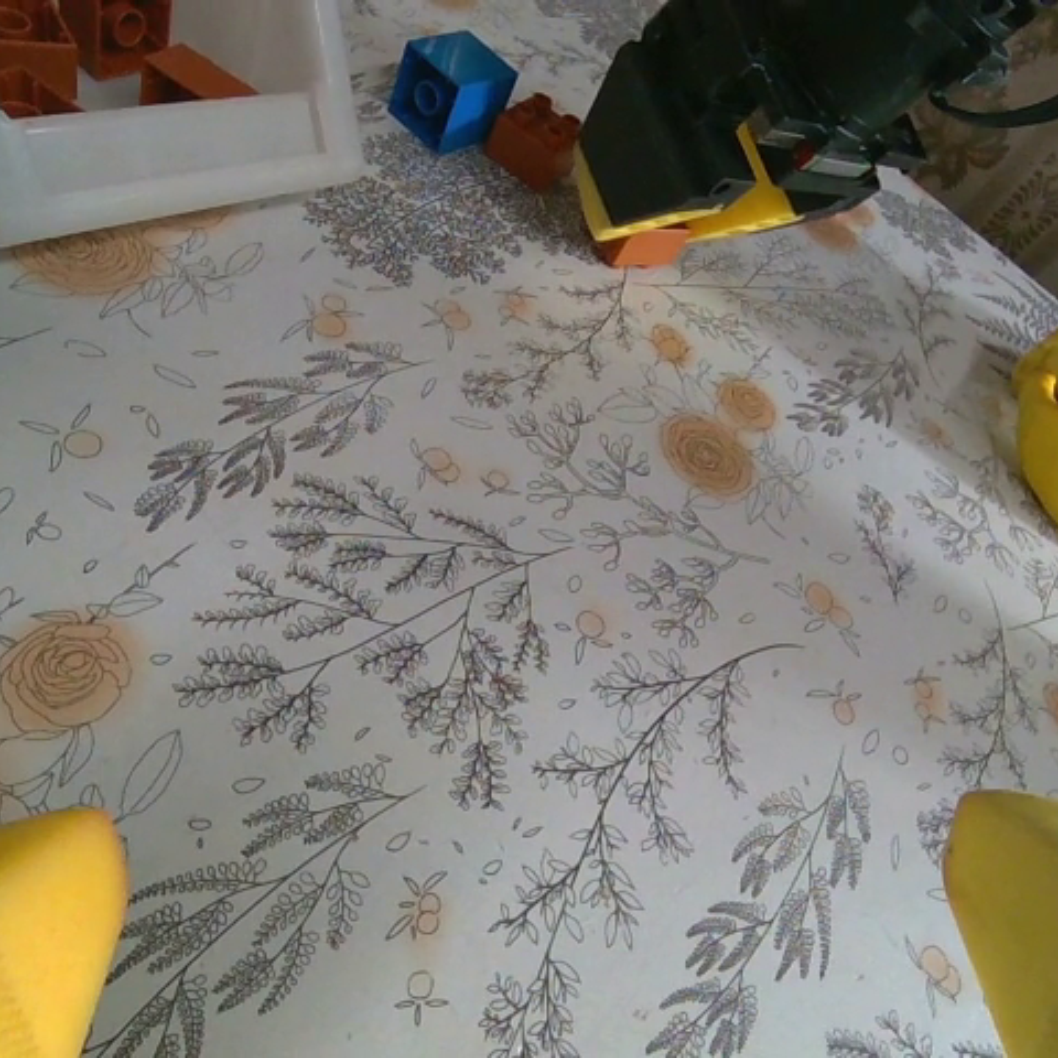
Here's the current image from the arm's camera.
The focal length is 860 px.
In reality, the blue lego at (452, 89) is 4.4 centimeters wide.
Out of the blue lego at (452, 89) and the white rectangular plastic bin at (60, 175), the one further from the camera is the blue lego.
